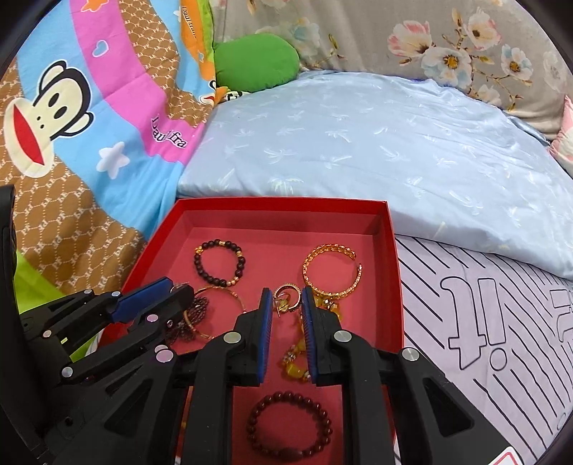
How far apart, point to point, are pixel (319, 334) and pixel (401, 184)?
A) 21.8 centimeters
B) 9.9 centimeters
A
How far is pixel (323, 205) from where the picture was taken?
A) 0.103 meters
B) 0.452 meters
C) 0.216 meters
C
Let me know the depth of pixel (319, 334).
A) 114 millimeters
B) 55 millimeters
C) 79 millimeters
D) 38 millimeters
C
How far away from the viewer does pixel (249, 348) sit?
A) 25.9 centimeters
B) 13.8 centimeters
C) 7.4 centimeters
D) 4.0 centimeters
C
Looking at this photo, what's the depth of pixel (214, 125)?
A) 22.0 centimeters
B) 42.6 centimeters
B
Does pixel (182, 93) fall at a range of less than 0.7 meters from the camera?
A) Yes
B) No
A
